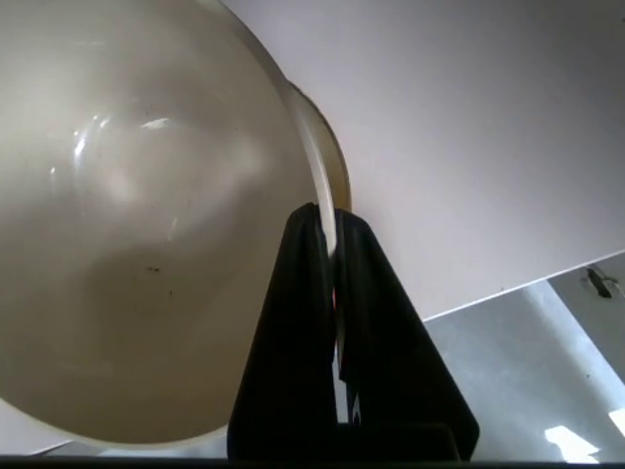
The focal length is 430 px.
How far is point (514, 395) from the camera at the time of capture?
532 mm

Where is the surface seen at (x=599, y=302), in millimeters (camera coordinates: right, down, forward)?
(249, 59, 380)

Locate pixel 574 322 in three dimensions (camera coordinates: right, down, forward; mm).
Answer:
(315, 106, 526)

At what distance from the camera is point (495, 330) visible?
0.54 m

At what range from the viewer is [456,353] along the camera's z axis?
1.807ft

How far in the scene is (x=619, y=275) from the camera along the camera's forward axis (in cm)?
34.3

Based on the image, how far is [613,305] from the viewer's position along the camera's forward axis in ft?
1.20

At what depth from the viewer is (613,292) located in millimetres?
357

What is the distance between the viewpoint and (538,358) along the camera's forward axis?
0.53m

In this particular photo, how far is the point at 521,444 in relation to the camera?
1.725ft

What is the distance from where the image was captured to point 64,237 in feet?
0.60
